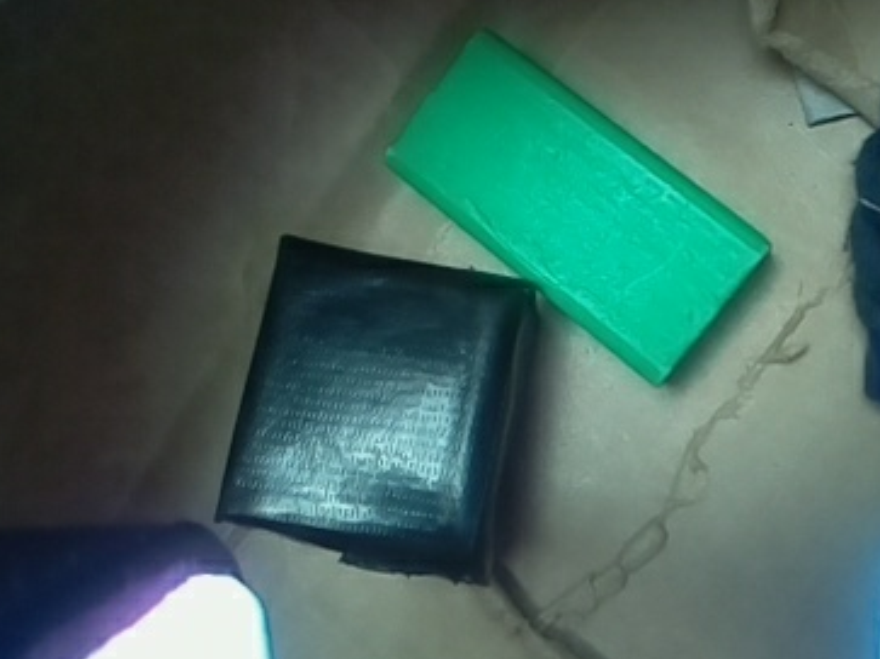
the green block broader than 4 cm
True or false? False
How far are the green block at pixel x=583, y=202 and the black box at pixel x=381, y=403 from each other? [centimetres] 4.5 cm
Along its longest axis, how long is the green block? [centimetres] 6.1 cm
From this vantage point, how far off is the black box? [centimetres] 12.2 cm
